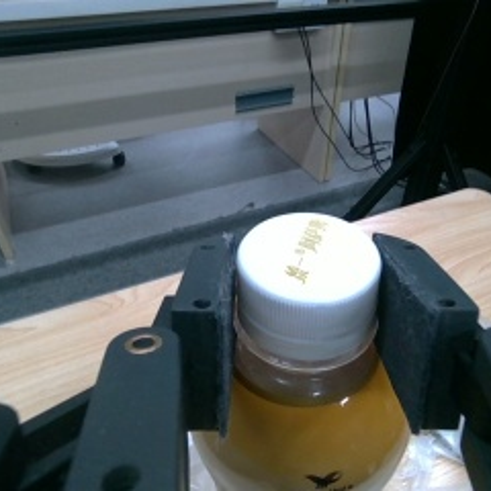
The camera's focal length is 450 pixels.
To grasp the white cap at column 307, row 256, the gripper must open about 1.1 inches.
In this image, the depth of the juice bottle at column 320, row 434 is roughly 3.5 inches.
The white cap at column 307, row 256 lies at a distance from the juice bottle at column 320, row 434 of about 1.4 inches.
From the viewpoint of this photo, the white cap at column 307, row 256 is 3.6 inches away.
